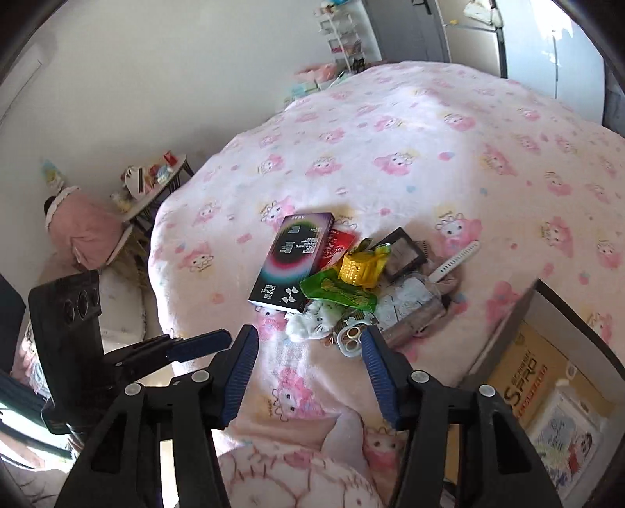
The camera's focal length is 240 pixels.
is the dark flat case @ x=402, y=250 behind the white strap @ x=455, y=262 depth-wise
Yes
Estimate the distance from the camera to the small cluttered table @ x=156, y=179. Report lengths in centimetres.
~122.5 centimetres
Report the depth value at the pink bedspread @ x=410, y=148. Report lengths in centimetres.
~45.6 centimetres
From the green packet @ x=338, y=291, how far is the pink bedspread @ x=410, y=148? Report lengths in centimetres.
~36.9 centimetres
Tell me whether the red packet @ x=336, y=244 is closer to the camera than the point at x=287, y=93.
Yes
depth of the yellow packet @ x=357, y=267
Report lengths in centimetres.
~33.6 centimetres
The point at x=457, y=183 — depth? Report lengths in centimetres.
~36.0 centimetres
